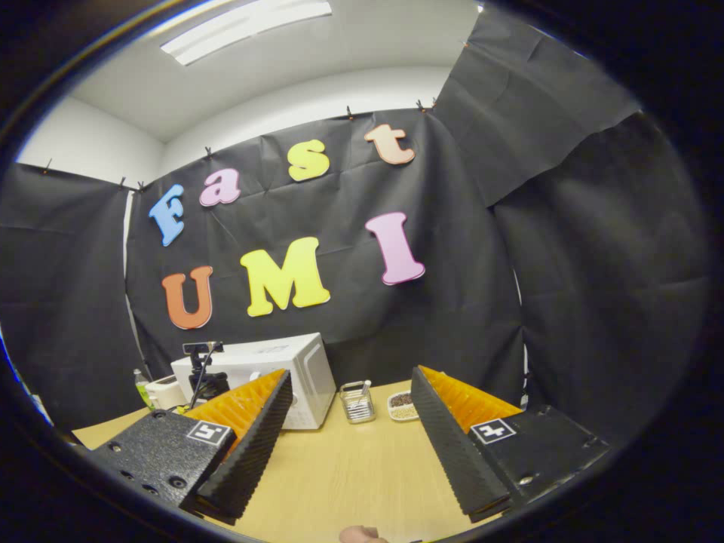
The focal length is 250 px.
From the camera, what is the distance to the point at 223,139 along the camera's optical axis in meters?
1.553

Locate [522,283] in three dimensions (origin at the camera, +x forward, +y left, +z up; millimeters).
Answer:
(805, -632, -47)

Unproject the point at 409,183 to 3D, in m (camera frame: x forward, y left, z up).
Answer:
(0.948, -0.202, 0.416)

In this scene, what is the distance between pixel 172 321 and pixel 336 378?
2.683 feet

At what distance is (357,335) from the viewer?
848 millimetres

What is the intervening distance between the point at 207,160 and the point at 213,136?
1.037 meters

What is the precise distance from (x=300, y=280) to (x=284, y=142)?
2.576 feet

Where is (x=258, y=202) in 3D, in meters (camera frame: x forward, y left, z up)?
(0.967, 0.451, 0.350)

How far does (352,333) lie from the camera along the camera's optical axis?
84.8cm

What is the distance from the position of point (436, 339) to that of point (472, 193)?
27.69 inches

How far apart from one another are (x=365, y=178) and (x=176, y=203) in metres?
0.985

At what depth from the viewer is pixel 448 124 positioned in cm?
94.6

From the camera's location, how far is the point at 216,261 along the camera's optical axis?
3.019ft

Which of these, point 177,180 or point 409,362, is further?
point 177,180

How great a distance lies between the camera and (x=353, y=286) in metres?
0.884

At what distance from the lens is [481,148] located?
797 millimetres

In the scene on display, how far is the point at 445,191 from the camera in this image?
94.4 cm

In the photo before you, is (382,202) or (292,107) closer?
(382,202)

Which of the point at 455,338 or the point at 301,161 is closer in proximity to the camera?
the point at 455,338

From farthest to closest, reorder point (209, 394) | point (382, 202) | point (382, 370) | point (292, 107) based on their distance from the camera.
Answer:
point (292, 107), point (382, 202), point (382, 370), point (209, 394)

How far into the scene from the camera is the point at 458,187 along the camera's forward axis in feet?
3.091

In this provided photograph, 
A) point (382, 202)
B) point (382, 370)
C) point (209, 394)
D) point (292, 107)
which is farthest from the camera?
point (292, 107)

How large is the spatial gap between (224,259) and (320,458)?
0.914 m
